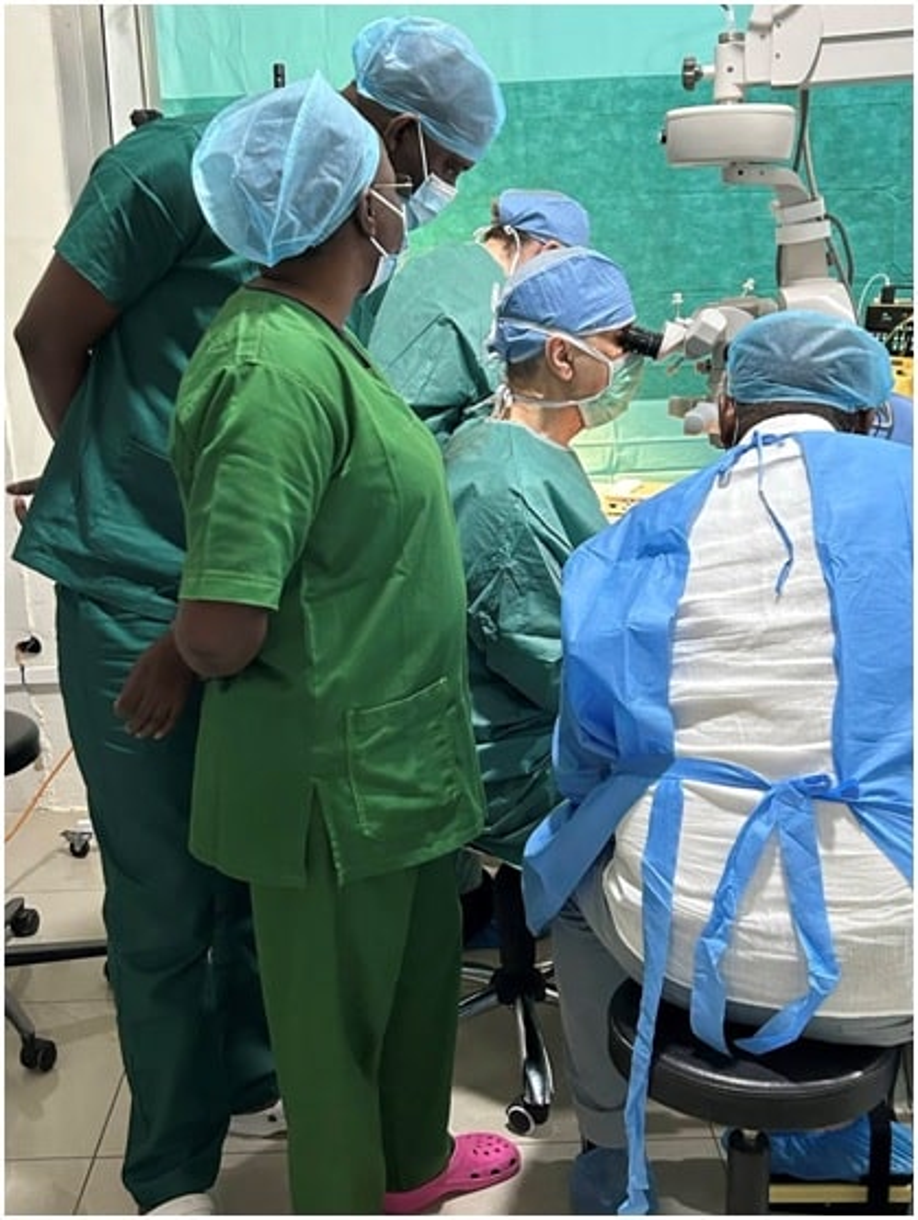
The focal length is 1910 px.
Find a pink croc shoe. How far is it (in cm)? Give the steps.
Location: (461, 1172)
Endpoints: (384, 1212), (513, 1144)
Size in the image = sqrt((513 - 384)^2 + (1212 - 1144)^2) = 146 px
Real size ≈ 23.8 cm
Distance from the camera = focal length * real size / size in the image = 1910 * 23.8 / 146 = 311.4 cm
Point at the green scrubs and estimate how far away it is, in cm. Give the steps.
Location: (101, 642)
Endpoints: (119, 143), (171, 1194)
Size in the image = sqrt((171 - 119)^2 + (1194 - 143)^2) = 1052 px
Real size ≈ 157.0 cm
Distance from the camera = focal length * real size / size in the image = 1910 * 157.0 / 1052 = 285.0 cm
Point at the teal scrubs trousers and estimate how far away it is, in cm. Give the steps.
Location: (163, 921)
Endpoints: (101, 605), (211, 1183)
Size in the image = sqrt((211 - 101)^2 + (1183 - 605)^2) = 588 px
Real size ≈ 90.2 cm
Distance from the camera = focal length * real size / size in the image = 1910 * 90.2 / 588 = 293.0 cm
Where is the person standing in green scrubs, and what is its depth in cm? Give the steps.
Location: (329, 660)
Endpoints: (277, 90), (391, 1212)
Size in the image = sqrt((391 - 277)^2 + (1212 - 90)^2) = 1128 px
Real size ≈ 153.9 cm
Distance from the camera = focal length * real size / size in the image = 1910 * 153.9 / 1128 = 260.6 cm
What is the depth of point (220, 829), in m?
2.637
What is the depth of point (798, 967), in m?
2.463
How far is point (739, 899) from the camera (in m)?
2.486
